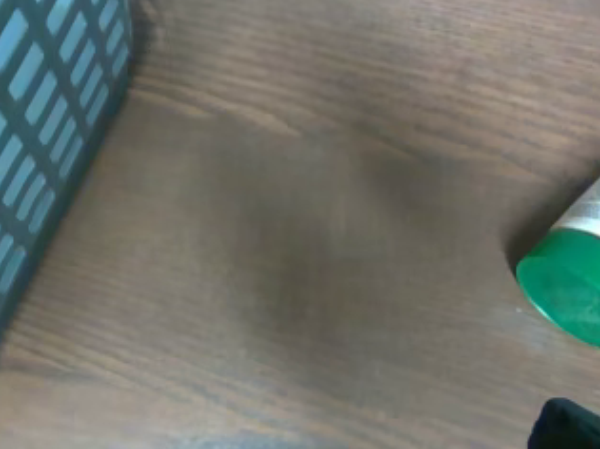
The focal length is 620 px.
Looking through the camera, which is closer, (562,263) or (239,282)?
(562,263)

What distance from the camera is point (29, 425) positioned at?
13.44 inches

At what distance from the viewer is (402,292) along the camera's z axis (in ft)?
1.233

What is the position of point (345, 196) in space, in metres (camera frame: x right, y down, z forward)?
(0.027, -0.017, 0.395)

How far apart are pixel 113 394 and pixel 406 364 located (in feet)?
0.554

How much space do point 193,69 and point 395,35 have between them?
14.2cm

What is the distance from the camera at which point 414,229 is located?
0.389 metres

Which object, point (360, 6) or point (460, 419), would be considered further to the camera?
point (360, 6)

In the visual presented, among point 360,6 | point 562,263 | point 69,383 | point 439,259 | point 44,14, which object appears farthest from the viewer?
point 360,6

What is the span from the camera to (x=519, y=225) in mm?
392

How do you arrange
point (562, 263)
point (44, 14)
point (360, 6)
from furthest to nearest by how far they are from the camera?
1. point (360, 6)
2. point (562, 263)
3. point (44, 14)

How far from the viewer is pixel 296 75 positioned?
42.4 cm

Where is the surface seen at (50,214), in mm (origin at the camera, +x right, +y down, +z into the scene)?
(-145, -6, 345)

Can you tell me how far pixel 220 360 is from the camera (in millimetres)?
358

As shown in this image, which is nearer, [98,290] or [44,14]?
[44,14]

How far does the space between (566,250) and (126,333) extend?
24.4cm

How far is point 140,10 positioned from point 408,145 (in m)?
0.216

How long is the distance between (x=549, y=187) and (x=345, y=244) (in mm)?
132

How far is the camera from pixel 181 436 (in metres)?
0.344

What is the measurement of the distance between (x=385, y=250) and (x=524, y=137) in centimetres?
11.9

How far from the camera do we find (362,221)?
1.279ft

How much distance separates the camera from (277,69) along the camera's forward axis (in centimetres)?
42.5

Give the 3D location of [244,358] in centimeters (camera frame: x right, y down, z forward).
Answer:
(-3.3, 7.8, 35.9)
